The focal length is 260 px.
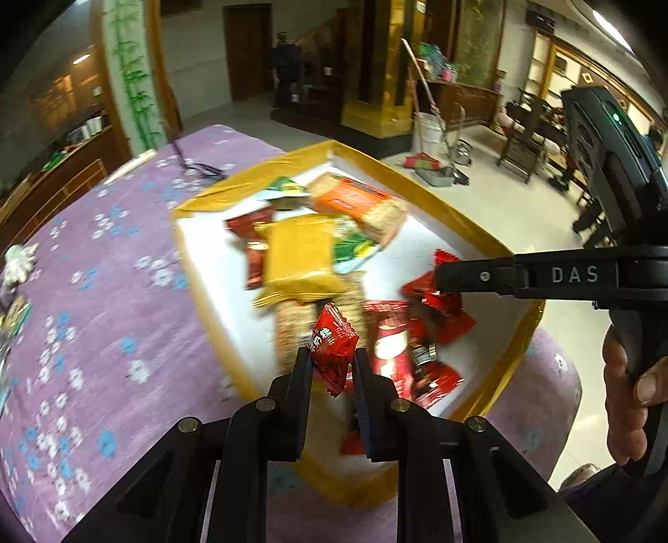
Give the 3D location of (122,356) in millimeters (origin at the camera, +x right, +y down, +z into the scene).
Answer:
(-199, 65, 180)

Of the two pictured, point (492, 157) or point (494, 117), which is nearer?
point (492, 157)

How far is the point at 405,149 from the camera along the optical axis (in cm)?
200.5

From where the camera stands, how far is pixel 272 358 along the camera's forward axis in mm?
186

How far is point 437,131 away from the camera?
175.3 centimetres

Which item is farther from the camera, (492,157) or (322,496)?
(492,157)

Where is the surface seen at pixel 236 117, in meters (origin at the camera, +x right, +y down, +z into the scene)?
(-1.294, -2.363, 2.801)

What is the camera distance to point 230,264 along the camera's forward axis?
240mm

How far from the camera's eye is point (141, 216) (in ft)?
0.999

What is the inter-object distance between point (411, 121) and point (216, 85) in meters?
3.509

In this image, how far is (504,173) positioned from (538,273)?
289.1cm

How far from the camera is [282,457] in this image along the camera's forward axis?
0.213 feet

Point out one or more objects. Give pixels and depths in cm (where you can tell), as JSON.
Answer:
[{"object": "yellow-rimmed tray", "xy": [422, 184]}, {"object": "orange biscuit pack", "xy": [359, 205], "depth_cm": 25.3}, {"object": "purple flowered cloth", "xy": [105, 301]}, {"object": "yellow packet", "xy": [299, 255], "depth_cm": 17.9}, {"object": "red candy", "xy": [332, 343], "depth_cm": 10.8}]

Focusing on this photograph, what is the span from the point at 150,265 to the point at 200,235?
0.239ft

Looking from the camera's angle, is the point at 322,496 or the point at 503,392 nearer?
the point at 322,496

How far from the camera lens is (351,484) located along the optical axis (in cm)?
13.0

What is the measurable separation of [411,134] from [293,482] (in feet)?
8.010

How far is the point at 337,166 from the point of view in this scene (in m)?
0.331
